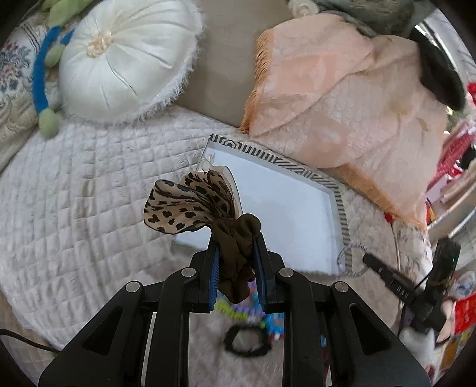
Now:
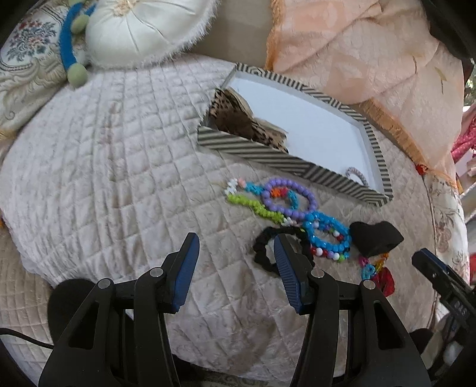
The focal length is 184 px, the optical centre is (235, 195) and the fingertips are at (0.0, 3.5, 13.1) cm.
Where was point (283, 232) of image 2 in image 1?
[246, 328]
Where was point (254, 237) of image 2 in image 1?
[224, 332]
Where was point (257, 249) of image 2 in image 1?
[227, 344]
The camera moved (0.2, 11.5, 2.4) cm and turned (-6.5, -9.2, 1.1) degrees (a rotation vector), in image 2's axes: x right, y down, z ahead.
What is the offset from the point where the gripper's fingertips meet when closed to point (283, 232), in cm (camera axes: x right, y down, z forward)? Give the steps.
Same point in image 1: (246, 328)
Lens distortion: too large to triangulate
Estimated depth: about 18.9 cm
Right of the camera: about 5.1 cm
Down from the camera: about 3.9 cm
From the fingertips = (right, down, depth) - fingertips = (5.1, 3.9, 18.9) - (0.0, 3.5, 13.1) = (5.1, 0.4, 5.8) cm
Between the fingers? no
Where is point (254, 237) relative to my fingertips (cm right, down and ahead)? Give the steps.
Same point in image 1: (224, 332)
Lens distortion: too large to triangulate
Estimated depth: about 19.2 cm
Right of the camera = (x - centre x) * depth / focal length = (254 - 235) * 19.2 / 184 = 2.0 cm
Down from the camera = (y - centre y) * depth / focal length = (237 - 195) * 19.2 / 184 = 4.4 cm
From the fingertips = (right, down, depth) - fingertips = (2.0, 4.4, 19.2) - (0.0, 3.5, 13.1) = (2.0, 0.9, 6.1) cm
Between the fingers? no
